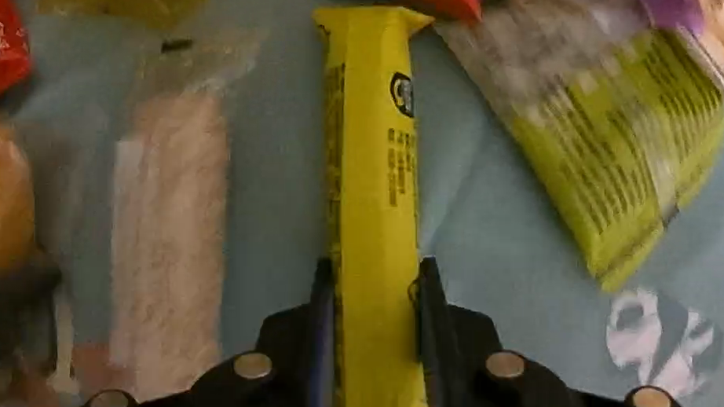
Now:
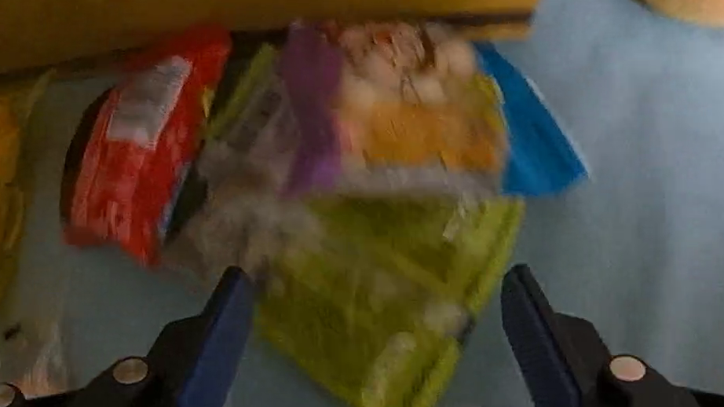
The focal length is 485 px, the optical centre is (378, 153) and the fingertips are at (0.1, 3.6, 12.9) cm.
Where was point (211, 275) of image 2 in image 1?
[501, 63]
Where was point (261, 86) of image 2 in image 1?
out of view
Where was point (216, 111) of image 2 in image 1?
out of view
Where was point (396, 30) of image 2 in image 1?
out of view
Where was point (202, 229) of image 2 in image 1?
[502, 23]
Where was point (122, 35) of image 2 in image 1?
out of view
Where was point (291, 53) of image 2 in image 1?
out of view
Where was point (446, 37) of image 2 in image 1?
out of view
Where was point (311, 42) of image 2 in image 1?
out of view
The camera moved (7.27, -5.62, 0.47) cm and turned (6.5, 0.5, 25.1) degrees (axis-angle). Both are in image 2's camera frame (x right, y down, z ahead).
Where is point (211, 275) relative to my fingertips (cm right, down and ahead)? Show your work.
In image 1: (501, 63)
Lens distortion: small
Without the rotation = (501, 63) rotated by (-6.5, -0.5, -25.1) degrees = (457, 76)
Parallax in x = 457 - 211 = 246 px
Pixels from centre = 457 - 378 = 79 px
Depth = (focal length * move right - pixels from centre * move ahead) / parallax = (485 * 7.27 - 79 * 0.47) / 246 = (3525.95 - 37.13) / 246 = 3488.82 / 246 = 14.2 cm
Right of the camera: about -5.3 cm
Down from the camera: about 3.8 cm
Offset = (right, down, depth) - fingertips = (-5.3, 3.8, 14.2) - (0.1, 3.6, 12.9) = (-5.4, 0.2, 1.3) cm
Between the fingers? no
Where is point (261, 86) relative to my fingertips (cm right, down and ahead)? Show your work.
In image 1: out of view, so can't triangulate
Depth: about 15.0 cm
Right of the camera = (x - centre x) * depth / focal length = (261 - 378) * 15.0 / 485 = -3.6 cm
Down from the camera = (y - centre y) * depth / focal length = (86 - 153) * 15.0 / 485 = -2.1 cm
Offset = (right, down, depth) - fingertips = (-3.6, -2.1, 15.0) - (0.1, 3.6, 12.9) = (-3.7, -5.7, 2.1) cm
Between the fingers? no
